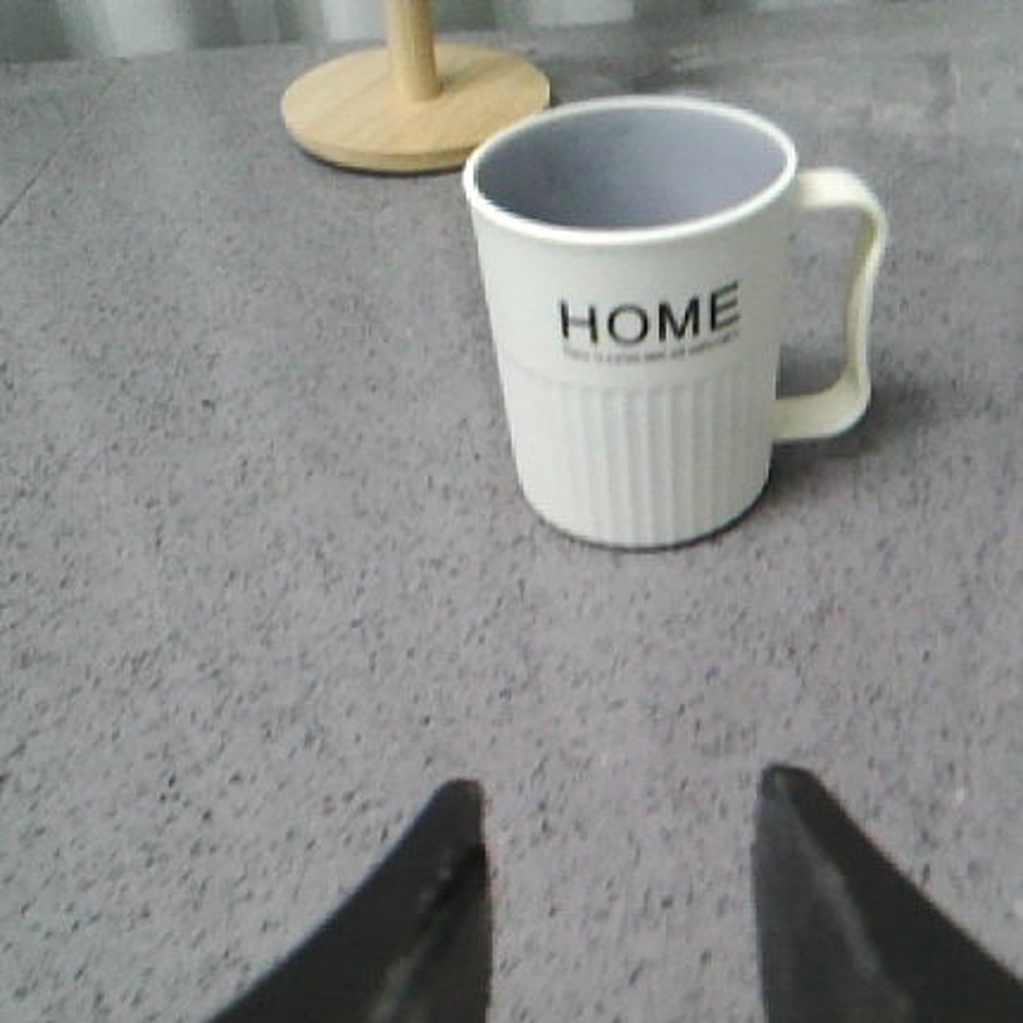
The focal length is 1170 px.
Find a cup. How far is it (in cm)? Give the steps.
Position in the image: (688, 177)
Opposite edges: (655, 96), (733, 519)
Span in the image = √((733 - 655)² + (519 - 96)²) = 430 px
True span ≈ 11.6 cm
Distance from the camera = focal length × true span / span in the image = 1170 × 11.6 / 430 = 31.6 cm
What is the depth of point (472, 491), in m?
0.35
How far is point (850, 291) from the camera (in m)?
0.32
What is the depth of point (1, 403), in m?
0.40
